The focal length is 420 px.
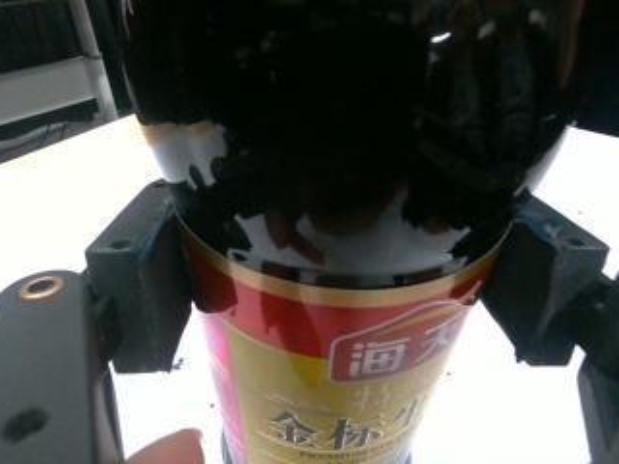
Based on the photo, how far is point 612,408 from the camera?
0.223ft

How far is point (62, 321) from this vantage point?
6.4cm

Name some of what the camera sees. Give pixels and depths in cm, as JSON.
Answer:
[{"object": "bottle", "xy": [333, 290], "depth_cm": 7.1}]

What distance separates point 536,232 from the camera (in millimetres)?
83

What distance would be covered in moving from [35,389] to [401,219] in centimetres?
5.4

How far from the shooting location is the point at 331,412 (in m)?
0.090

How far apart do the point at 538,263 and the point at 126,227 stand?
0.268 ft

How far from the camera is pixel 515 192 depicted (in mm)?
66

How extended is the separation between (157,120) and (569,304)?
0.268 feet

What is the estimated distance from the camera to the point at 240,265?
0.072m

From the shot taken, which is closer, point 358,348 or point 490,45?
point 490,45

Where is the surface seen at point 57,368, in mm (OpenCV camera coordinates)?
(-34, 19, 56)

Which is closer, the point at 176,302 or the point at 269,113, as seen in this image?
the point at 269,113

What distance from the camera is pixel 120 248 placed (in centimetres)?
7.6

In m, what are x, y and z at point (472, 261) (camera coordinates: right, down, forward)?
(0.029, 0.005, 0.075)

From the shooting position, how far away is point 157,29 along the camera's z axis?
5.3cm
